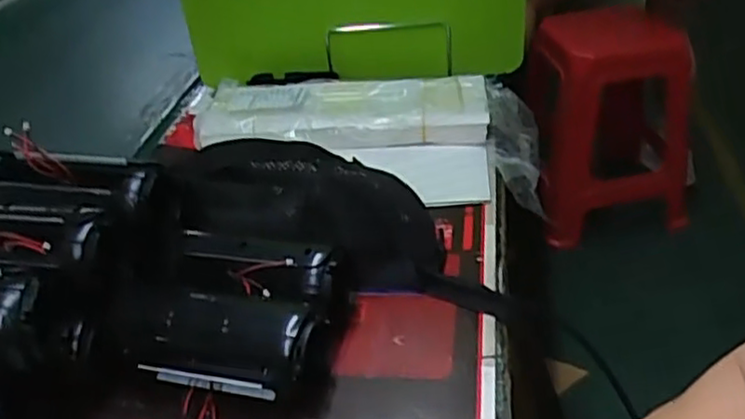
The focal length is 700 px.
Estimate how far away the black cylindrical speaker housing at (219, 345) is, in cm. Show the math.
Edges: (124, 325), (303, 355)
Actual size: about 12.3 cm
Size in pixels = sqrt((303 - 124)^2 + (355 - 325)^2) = 181 px
Distance from the camera = focal length * actual size / size in pixels = 700 * 12.3 / 181 = 47.6 cm
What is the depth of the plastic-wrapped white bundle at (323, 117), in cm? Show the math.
Edges: (195, 121), (487, 110)
Actual size: about 32.2 cm
Size in pixels = sqrt((487 - 195)^2 + (121 - 110)^2) = 292 px
Distance from the camera = focal length * actual size / size in pixels = 700 * 32.2 / 292 = 77.2 cm
